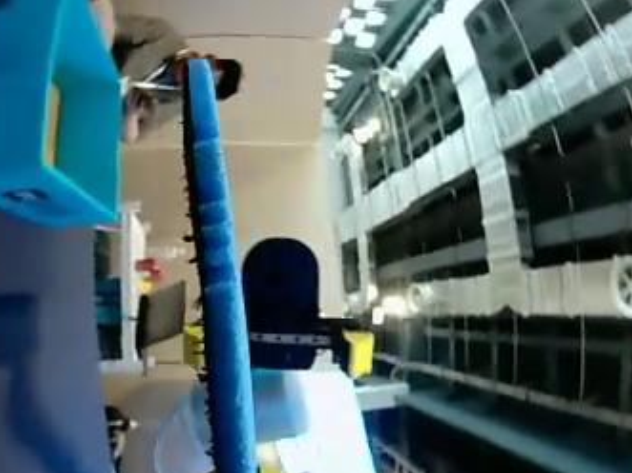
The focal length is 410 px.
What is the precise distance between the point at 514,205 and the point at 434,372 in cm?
321.4

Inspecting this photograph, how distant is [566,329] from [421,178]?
327.4 centimetres

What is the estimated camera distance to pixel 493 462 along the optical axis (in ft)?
16.15

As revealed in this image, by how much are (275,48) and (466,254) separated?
14.954 feet

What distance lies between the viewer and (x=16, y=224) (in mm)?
499

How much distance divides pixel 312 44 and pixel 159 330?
1.97 m

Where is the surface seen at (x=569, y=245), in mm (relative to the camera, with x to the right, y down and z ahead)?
(3241, -56, 4414)

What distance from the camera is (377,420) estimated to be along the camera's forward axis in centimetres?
712.1

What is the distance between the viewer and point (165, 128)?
2.49 m

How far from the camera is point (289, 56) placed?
2.44 meters

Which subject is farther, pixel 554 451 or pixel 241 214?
pixel 554 451

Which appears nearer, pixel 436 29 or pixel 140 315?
pixel 140 315

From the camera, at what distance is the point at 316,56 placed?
248.6cm

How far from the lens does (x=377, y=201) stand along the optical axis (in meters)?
7.54

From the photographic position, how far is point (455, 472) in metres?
5.53

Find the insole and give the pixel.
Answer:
[212,266]

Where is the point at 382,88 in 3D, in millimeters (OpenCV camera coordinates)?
(1304, -2775, 7145)

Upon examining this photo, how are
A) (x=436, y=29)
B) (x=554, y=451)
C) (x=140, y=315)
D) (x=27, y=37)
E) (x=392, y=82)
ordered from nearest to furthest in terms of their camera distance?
(x=27, y=37) → (x=140, y=315) → (x=554, y=451) → (x=436, y=29) → (x=392, y=82)
